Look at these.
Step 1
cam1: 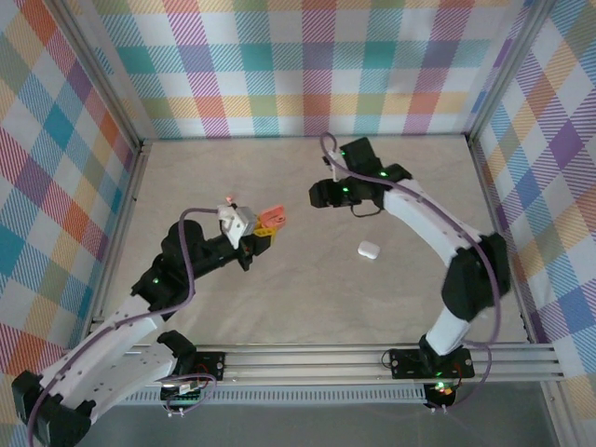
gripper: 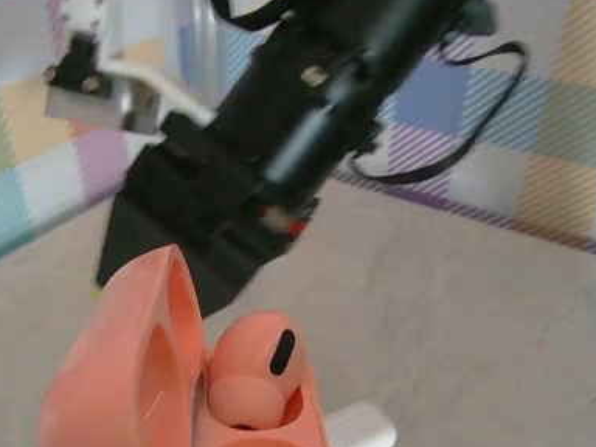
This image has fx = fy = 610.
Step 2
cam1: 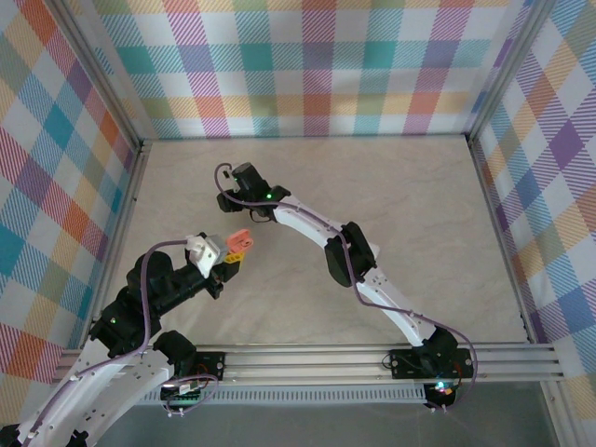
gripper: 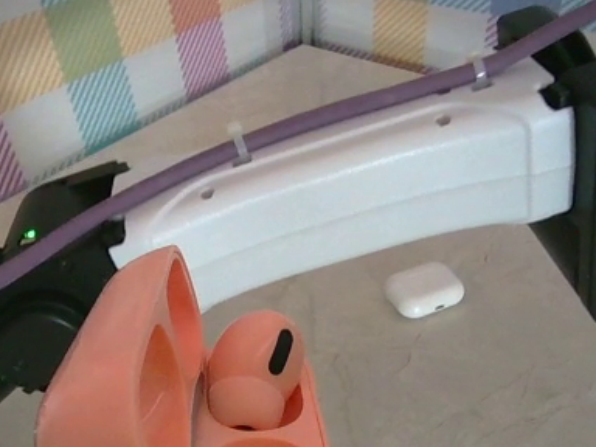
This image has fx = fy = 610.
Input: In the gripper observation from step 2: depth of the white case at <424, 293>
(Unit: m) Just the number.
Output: 0.49
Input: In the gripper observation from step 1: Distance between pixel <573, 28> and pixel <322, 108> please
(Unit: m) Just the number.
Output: 0.54
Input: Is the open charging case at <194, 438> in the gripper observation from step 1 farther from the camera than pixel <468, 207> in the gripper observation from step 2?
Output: No.
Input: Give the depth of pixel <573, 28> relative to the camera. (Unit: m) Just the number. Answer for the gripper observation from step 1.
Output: 0.67
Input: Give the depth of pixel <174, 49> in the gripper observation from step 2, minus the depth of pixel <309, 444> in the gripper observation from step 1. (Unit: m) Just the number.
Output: 0.74
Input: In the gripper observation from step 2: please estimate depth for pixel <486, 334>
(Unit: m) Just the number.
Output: 0.48
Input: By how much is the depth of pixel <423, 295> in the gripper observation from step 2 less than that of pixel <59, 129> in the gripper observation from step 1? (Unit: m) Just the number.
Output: 0.24
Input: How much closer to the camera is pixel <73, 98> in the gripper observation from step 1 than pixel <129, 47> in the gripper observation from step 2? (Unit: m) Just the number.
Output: 0.52
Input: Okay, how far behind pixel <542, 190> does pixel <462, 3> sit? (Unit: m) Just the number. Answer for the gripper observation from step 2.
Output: 0.61
